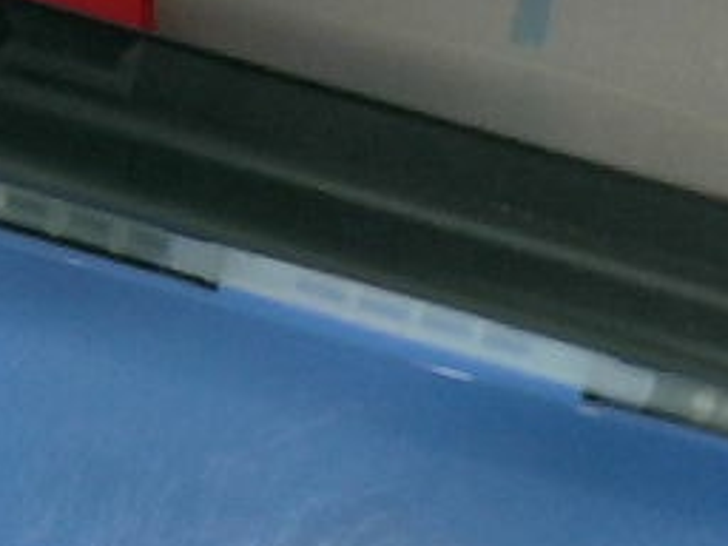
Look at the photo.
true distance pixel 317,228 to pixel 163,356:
180 mm
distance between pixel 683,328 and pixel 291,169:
72 mm
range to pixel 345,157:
228 mm
